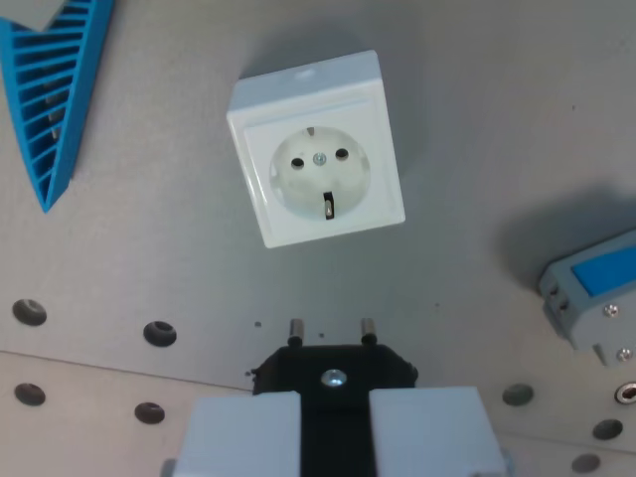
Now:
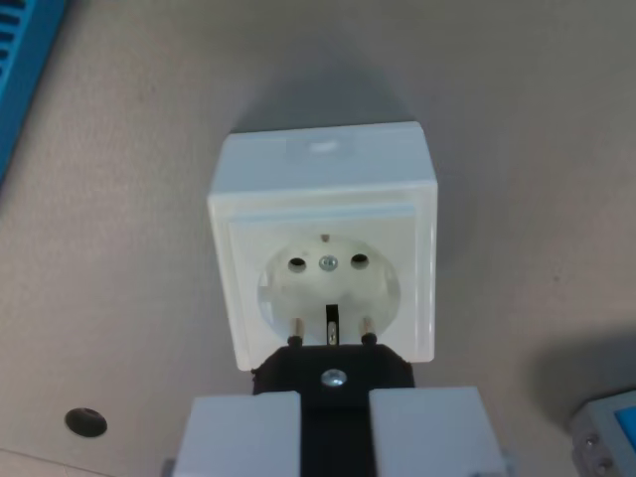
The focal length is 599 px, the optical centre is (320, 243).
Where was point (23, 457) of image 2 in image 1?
[113, 371]
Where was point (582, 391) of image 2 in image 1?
[544, 256]
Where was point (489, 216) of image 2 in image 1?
[441, 117]
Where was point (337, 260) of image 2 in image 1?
[325, 156]
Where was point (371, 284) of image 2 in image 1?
[352, 170]
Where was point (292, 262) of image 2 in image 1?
[294, 163]
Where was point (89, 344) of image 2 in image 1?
[156, 265]
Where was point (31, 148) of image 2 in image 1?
[98, 112]
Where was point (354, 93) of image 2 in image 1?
[324, 36]
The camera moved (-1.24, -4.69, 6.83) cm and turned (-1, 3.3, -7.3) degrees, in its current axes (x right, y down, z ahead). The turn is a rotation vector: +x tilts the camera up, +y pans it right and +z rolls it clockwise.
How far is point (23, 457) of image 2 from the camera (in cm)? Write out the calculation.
Match in image 1: (113, 371)
Lens distortion: small
Without the rotation = (113, 371) rotated by (1, -3.3, 7.3) degrees = (60, 333)
Shift in y = 333 − 457 = -124 px
Pixels from centre = 333 − 243 = 90 px
Depth = (focal length × move down − pixels from centre × move ahead) ÷ shift = (599 × (-4.69) − 90 × 6.83) ÷ (-124) = (-2809.31 − 614.7) ÷ (-124) = -3424.01 ÷ (-124) = 27.6 cm
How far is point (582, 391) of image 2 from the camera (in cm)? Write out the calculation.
Match in image 1: (544, 256)
Lens distortion: small
Without the rotation = (544, 256) rotated by (1, -3.3, 7.3) degrees = (503, 271)
Shift in y = 271 − 391 = -120 px
Pixels from centre = 271 − 243 = 28 px
Depth = (focal length × move down − pixels from centre × move ahead) ÷ shift = (599 × (-4.69) − 28 × 6.83) ÷ (-120) = (-2809.31 − 191.24) ÷ (-120) = -3000.55 ÷ (-120) = 25.0 cm
